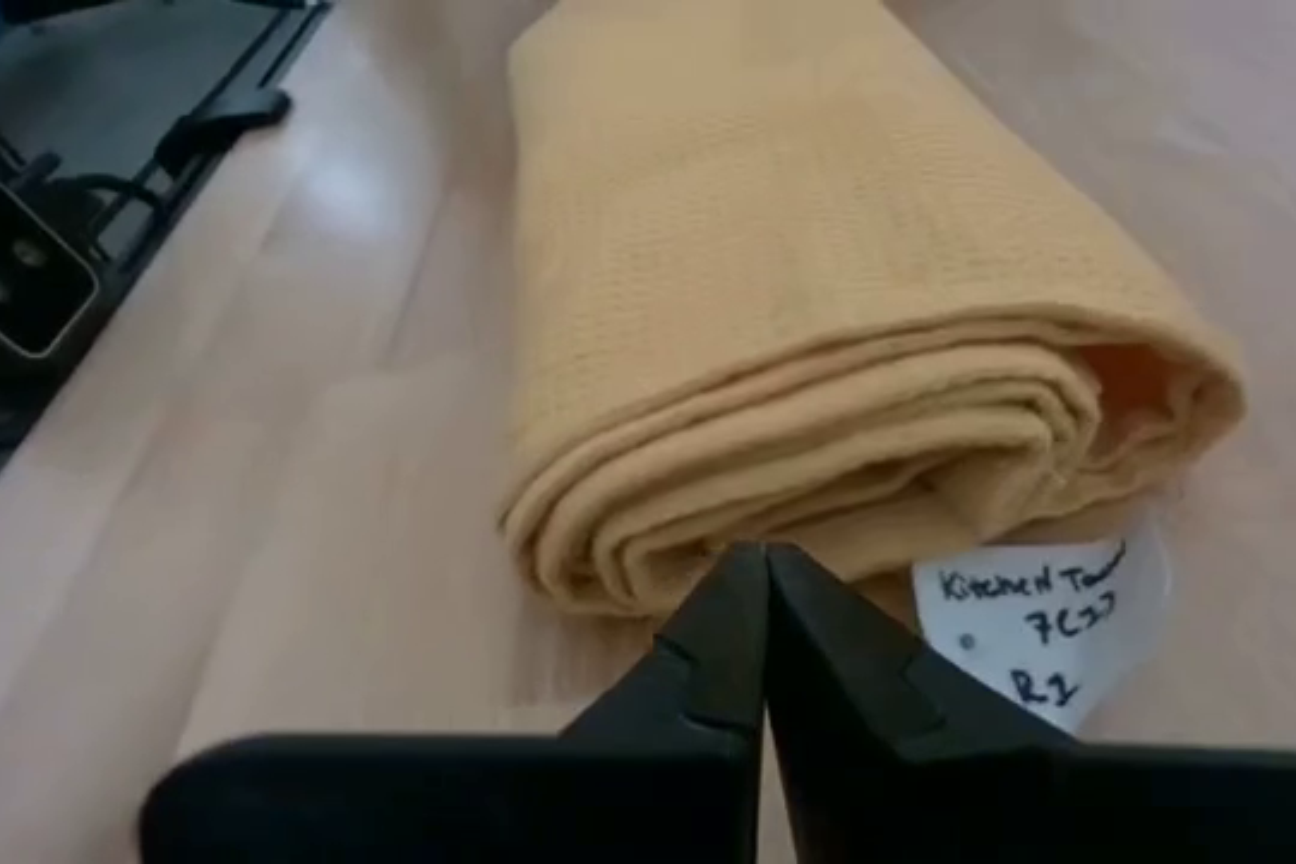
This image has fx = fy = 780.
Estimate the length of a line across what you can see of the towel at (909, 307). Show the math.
True size ≈ 11.8 cm
Edges: (517, 307), (1191, 307)
Size in the image = 1191 − 517 = 674 px
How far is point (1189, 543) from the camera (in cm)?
13.7
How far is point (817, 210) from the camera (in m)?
0.14
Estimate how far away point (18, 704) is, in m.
0.16
